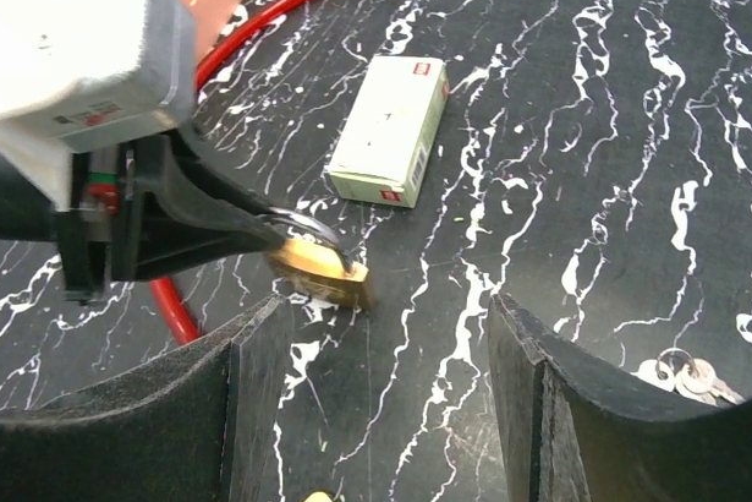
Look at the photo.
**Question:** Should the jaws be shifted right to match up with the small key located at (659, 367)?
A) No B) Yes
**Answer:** B

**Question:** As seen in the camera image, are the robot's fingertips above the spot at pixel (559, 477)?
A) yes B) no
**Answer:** A

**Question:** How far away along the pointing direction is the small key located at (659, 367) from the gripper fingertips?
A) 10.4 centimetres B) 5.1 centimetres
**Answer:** B

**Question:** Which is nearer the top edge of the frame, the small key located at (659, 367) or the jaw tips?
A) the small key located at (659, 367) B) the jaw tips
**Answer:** B

